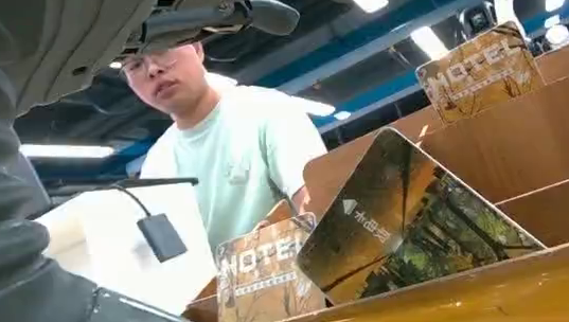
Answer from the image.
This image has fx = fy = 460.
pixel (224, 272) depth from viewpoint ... 20.3 cm.
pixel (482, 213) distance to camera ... 11.3 cm.
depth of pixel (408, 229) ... 12.5 cm.
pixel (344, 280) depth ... 13.8 cm.
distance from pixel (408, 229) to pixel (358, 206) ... 1.7 cm.
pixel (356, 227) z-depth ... 13.4 cm.
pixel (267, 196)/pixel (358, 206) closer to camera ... Pixel (358, 206).
